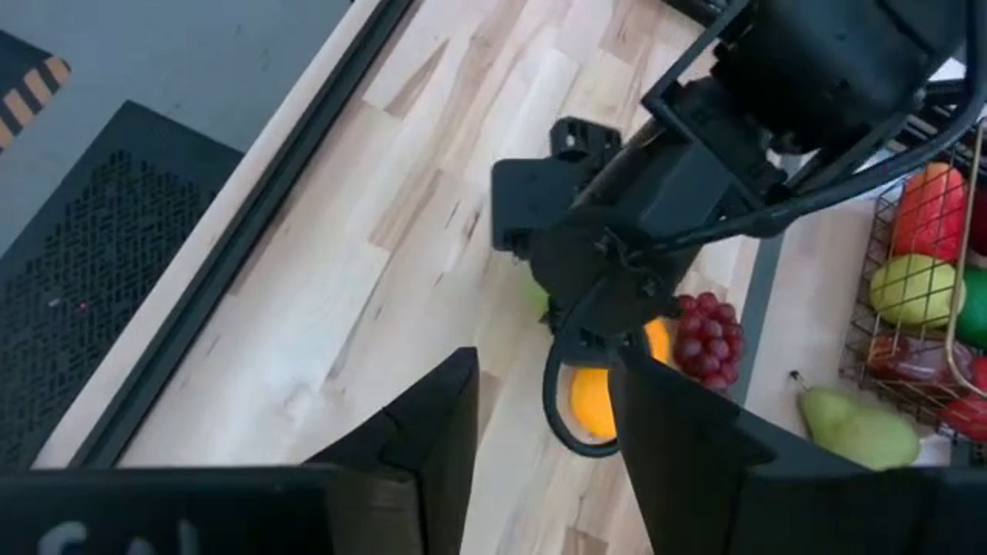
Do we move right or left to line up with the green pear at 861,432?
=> Right
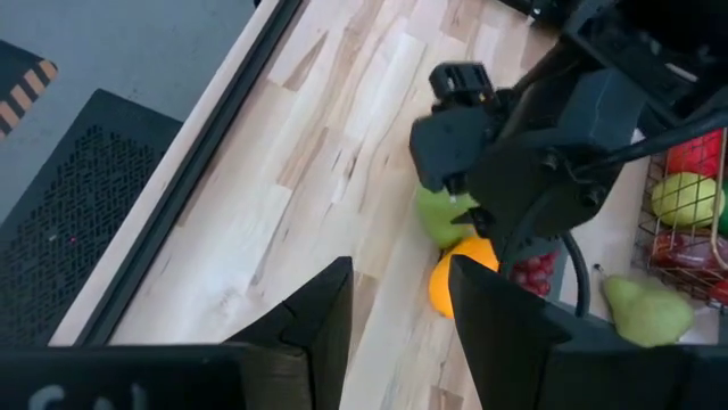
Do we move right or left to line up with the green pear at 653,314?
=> Right
